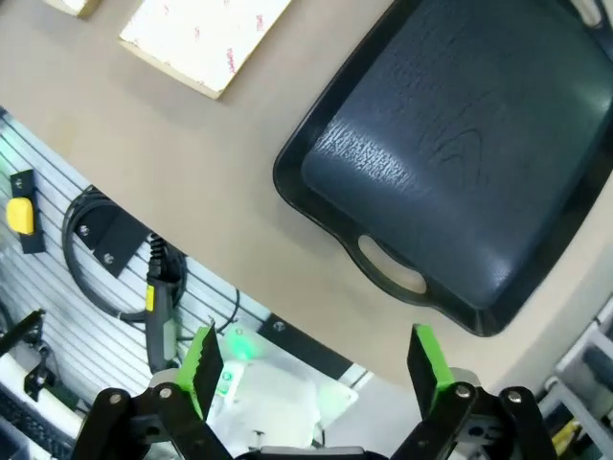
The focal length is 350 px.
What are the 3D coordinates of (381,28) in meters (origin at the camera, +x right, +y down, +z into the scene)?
(0.061, -0.182, 0.259)

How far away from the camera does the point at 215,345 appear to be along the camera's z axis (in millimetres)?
128

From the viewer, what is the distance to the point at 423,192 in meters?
0.310

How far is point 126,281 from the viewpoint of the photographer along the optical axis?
49.9cm

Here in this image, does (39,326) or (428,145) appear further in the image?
(39,326)

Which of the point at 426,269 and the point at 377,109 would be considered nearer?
the point at 377,109

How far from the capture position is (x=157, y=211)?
1.066ft

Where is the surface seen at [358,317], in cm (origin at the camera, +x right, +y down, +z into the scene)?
(4.9, 8.2, 34.9)

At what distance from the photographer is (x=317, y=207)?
0.991 ft

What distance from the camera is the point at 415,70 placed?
28.0 centimetres

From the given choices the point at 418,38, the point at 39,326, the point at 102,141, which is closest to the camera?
the point at 418,38

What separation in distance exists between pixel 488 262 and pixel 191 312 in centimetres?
42.0

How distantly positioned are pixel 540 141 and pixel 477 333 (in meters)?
0.209

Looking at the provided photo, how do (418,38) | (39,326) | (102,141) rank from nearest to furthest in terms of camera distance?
(418,38) < (102,141) < (39,326)

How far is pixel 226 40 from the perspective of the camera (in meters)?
0.269

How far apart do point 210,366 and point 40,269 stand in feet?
1.979

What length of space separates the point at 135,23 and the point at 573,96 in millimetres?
454

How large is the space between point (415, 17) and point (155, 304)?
0.478 m

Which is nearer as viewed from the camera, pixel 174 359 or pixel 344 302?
pixel 344 302

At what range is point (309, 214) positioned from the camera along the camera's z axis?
0.293m

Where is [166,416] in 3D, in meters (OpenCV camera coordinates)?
(-0.039, 0.048, 0.079)

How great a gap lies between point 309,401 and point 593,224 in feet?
1.496

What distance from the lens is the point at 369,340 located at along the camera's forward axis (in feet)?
1.155
